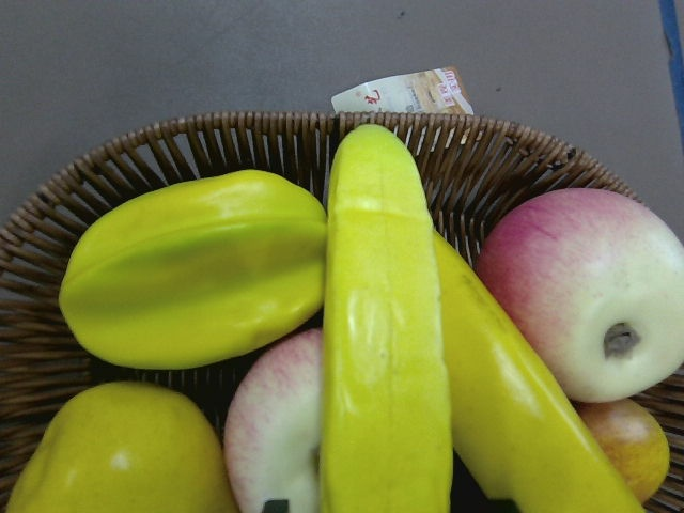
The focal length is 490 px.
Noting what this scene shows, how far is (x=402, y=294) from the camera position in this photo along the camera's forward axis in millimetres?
143

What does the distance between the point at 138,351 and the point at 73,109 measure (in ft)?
0.435

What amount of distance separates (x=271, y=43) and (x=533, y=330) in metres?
0.186

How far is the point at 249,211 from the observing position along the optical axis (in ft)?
0.576

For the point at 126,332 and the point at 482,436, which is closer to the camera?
the point at 482,436

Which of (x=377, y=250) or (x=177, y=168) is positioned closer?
(x=377, y=250)

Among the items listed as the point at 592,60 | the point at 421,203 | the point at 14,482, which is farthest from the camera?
the point at 592,60

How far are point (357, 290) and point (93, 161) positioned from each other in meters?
0.120

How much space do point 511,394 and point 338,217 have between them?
0.077 meters

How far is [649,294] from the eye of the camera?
171mm

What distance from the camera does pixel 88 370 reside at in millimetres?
215

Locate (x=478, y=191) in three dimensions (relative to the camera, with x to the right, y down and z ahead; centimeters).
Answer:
(6.5, -3.0, 23.9)

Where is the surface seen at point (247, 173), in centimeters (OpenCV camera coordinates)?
(-3.7, -3.2, 19.3)

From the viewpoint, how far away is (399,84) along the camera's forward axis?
25.1 cm

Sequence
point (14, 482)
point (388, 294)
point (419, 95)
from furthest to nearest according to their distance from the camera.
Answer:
point (419, 95), point (14, 482), point (388, 294)

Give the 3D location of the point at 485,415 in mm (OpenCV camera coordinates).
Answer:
(44, 49, 152)

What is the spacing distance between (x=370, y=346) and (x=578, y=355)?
85 mm

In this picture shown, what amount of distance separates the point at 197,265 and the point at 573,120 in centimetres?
21.7

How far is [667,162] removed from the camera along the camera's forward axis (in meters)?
0.276

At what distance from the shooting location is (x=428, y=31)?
0.263 m

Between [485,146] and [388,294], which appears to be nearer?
[388,294]

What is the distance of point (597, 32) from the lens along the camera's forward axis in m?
0.278

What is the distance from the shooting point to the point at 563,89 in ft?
0.890
